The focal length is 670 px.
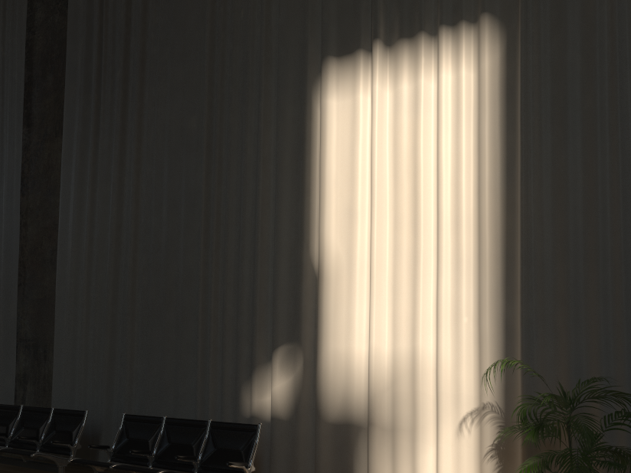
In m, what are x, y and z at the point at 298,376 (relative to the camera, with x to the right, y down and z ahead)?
(-0.17, 1.39, 6.59)

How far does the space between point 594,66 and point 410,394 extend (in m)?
3.06

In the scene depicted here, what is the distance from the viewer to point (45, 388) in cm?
897

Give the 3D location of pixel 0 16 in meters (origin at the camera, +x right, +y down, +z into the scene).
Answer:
(-4.73, -3.27, 10.49)

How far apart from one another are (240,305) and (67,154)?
3.72m

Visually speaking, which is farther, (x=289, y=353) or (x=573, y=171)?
(x=289, y=353)

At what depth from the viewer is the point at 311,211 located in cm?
691

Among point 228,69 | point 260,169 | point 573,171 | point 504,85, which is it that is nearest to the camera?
point 573,171

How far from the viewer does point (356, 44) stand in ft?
22.7

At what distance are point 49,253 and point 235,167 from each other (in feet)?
11.5

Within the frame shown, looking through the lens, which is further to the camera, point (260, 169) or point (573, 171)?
point (260, 169)

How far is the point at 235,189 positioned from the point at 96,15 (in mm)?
3475

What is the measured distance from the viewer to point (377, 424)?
6.03m

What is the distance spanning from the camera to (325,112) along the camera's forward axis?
22.8ft

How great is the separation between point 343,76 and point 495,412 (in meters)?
3.57

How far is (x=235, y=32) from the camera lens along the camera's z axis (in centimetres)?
782

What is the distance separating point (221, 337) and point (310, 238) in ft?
4.95

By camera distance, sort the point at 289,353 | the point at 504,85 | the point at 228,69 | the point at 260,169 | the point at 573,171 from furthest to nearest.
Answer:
1. the point at 228,69
2. the point at 260,169
3. the point at 289,353
4. the point at 504,85
5. the point at 573,171

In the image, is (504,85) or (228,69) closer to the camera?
(504,85)

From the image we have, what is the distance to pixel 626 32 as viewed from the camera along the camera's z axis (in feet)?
18.5

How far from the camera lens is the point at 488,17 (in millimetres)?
6220

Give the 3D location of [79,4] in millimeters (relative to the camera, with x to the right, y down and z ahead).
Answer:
(-3188, -3096, 9488)

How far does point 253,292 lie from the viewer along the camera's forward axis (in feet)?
23.1
